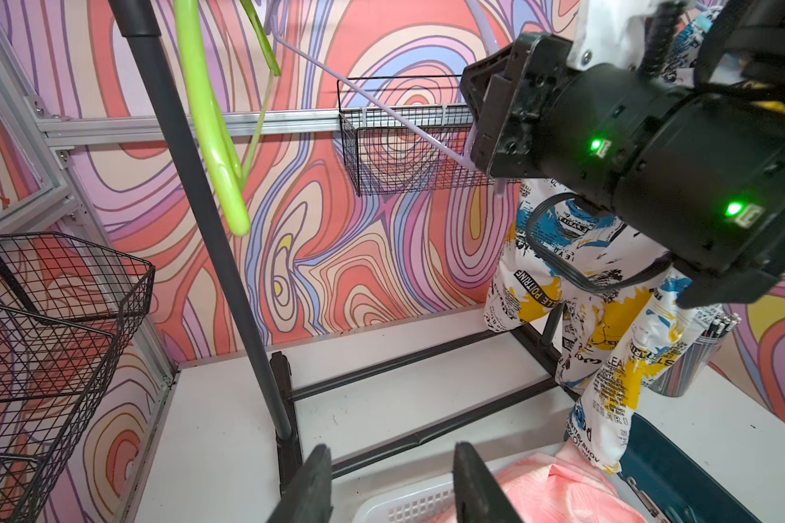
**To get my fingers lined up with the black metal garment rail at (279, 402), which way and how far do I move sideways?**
15.8 cm left.

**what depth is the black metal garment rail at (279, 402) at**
Roughly 45.4 cm.

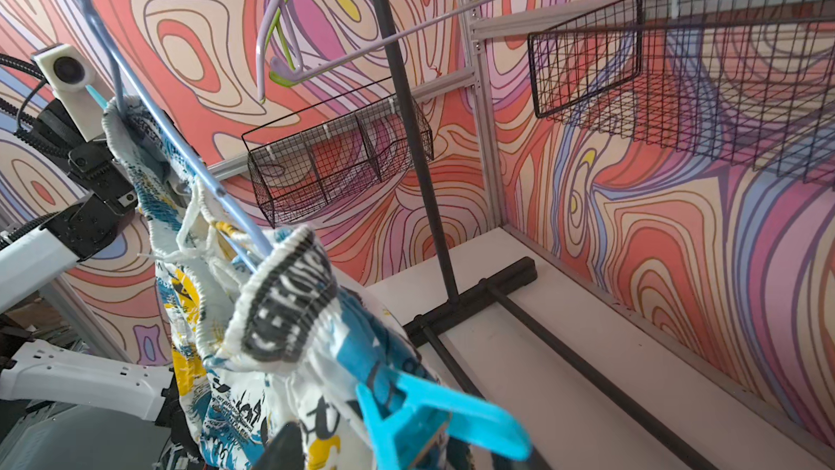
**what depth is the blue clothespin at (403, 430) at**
Roughly 8.2 cm.

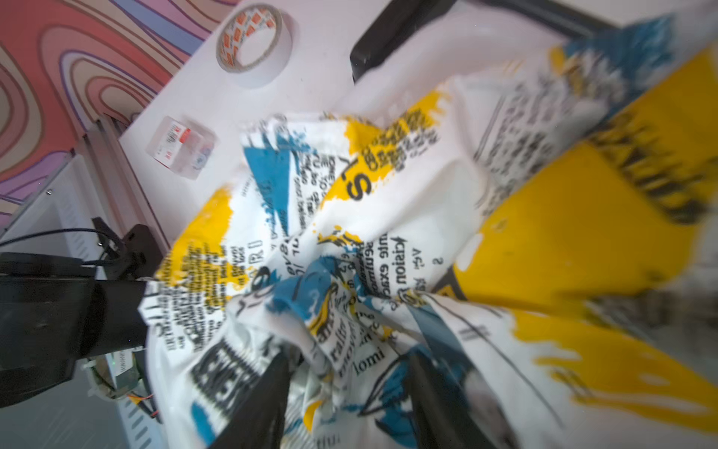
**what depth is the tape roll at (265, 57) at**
Roughly 28.4 cm.

